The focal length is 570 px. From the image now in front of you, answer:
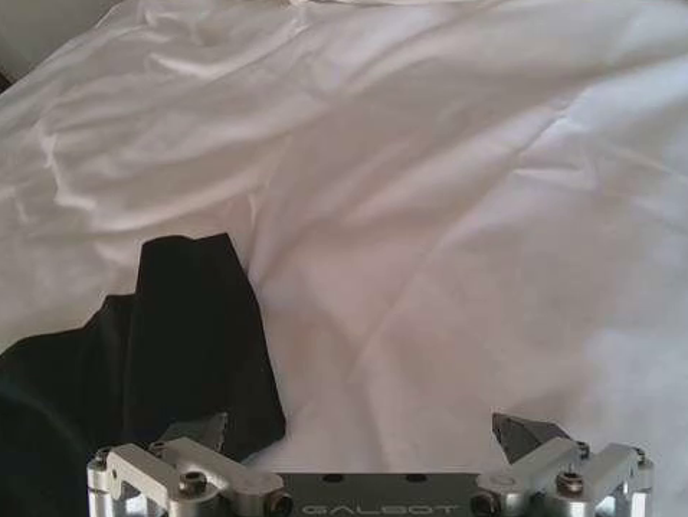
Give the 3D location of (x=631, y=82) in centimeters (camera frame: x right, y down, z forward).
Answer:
(14.1, -8.6, 28.4)

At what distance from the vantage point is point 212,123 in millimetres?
567

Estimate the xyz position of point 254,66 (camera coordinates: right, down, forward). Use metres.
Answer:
(-0.092, -0.196, 0.590)

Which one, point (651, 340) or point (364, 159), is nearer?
point (651, 340)

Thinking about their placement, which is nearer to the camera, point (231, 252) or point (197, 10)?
point (231, 252)

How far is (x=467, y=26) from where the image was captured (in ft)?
1.317

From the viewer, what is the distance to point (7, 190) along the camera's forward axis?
775 millimetres

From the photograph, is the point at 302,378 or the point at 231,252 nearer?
the point at 302,378

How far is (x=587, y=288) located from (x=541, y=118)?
0.108 m

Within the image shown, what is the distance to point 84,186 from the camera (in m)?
0.623

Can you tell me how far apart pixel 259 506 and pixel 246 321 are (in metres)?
0.223

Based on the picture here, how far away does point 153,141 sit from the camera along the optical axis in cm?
60.7

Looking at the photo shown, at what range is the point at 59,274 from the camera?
0.536 meters

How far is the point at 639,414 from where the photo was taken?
19.7 cm

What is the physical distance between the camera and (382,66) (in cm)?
45.9

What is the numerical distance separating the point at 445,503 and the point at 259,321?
221 mm

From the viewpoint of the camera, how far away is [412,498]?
0.123m

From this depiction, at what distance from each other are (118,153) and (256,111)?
0.194 m

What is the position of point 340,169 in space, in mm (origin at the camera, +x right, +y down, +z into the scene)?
(-2, -58, 375)

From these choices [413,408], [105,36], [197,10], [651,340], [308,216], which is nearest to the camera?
[651,340]

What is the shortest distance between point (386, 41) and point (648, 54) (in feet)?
0.741

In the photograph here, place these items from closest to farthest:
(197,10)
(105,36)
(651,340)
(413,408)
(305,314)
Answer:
(651,340)
(413,408)
(305,314)
(197,10)
(105,36)

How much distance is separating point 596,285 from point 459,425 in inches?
3.14
